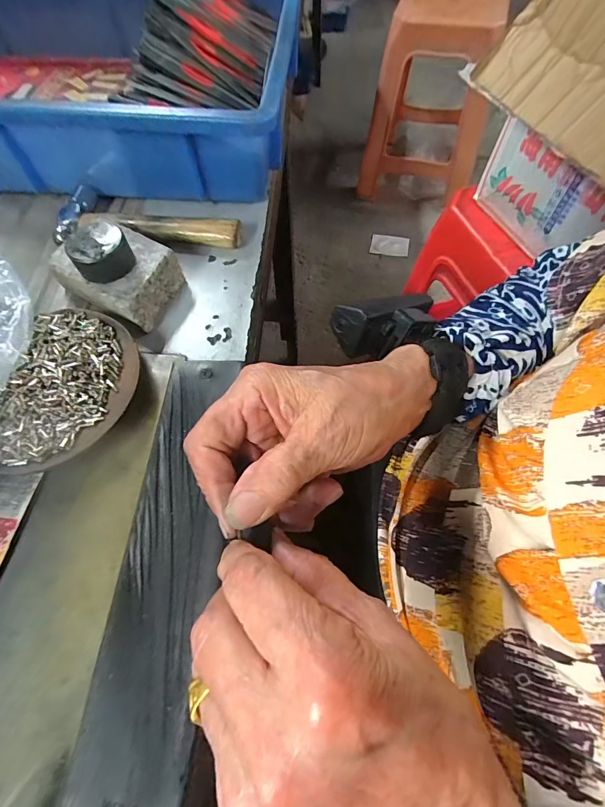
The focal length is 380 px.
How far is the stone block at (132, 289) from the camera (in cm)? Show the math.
Edges: (58, 246), (172, 303)
Real size parallel to the image plane ≈ 9.4 cm
Apparent size = √((172 − 58)² + (303 − 246)²) = 127 px
Depth = focal length × real size ÷ apparent size = 380 × 9.4 ÷ 127 = 28.1 cm
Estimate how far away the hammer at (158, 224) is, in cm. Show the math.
Edges: (58, 218), (241, 224)
Real size parallel to the image plane ≈ 15.4 cm
Apparent size = √((241 − 58)² + (224 − 218)²) = 183 px
Depth = focal length × real size ÷ apparent size = 380 × 15.4 ÷ 183 = 32.0 cm
